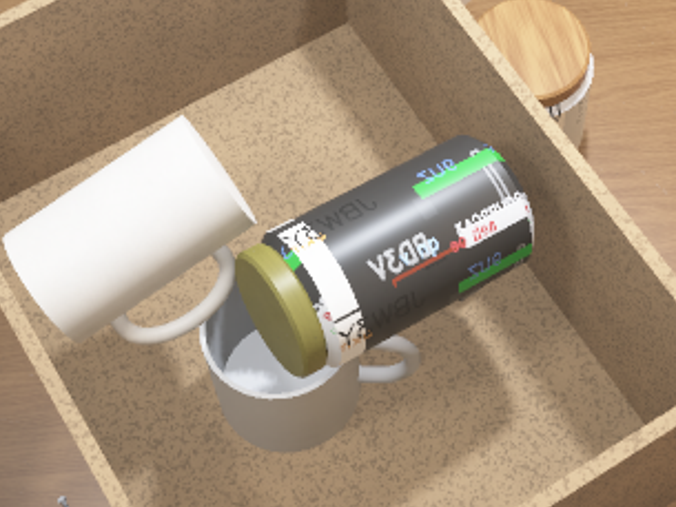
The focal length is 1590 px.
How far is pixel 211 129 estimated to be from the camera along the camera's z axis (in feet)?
3.47

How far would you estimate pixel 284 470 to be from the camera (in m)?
0.95

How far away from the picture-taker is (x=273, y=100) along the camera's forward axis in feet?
3.49

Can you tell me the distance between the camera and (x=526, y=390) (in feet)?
3.17

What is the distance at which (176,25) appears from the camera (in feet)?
3.23

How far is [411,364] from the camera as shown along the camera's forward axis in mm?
920

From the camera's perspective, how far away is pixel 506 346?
3.210 ft

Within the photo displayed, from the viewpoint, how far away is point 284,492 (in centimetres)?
94.5

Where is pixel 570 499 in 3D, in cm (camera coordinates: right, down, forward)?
(11.3, 11.9, 77.4)

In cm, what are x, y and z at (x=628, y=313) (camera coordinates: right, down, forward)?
(16.1, 3.3, 87.8)

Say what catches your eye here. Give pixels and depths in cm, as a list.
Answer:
- mug (134, 238): 82.7 cm
